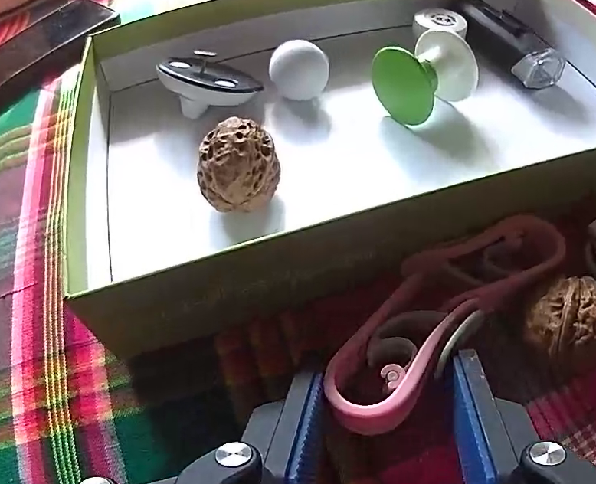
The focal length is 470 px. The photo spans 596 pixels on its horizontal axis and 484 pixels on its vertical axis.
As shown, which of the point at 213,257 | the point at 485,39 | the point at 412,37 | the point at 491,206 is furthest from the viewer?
the point at 412,37

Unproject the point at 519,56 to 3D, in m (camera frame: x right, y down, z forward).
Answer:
(0.099, -0.087, 0.189)

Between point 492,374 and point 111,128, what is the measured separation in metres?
0.18

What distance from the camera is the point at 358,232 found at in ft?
0.39

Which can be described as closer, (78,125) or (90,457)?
(90,457)

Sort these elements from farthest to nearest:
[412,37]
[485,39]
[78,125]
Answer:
[412,37]
[485,39]
[78,125]

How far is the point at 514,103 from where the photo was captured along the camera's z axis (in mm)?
193

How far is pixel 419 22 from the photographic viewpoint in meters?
0.20

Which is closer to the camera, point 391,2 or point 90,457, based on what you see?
point 90,457

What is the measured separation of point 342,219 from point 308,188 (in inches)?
2.27

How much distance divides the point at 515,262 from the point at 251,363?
8.3 centimetres

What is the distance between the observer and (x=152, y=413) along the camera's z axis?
12.6 cm

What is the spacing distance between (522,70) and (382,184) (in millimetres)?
95

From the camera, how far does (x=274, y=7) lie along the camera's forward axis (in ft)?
0.68

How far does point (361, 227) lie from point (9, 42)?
0.30 meters

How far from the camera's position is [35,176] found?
0.19 metres

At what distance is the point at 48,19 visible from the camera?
27.4 centimetres

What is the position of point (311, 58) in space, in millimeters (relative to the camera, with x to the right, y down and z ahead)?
(4, -75, 184)

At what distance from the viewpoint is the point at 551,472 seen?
64 mm

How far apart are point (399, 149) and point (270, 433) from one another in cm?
12.4

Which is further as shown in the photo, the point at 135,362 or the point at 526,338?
the point at 135,362

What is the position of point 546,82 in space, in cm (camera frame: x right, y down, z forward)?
(11.7, -7.9, 19.6)

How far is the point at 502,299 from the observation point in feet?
0.40
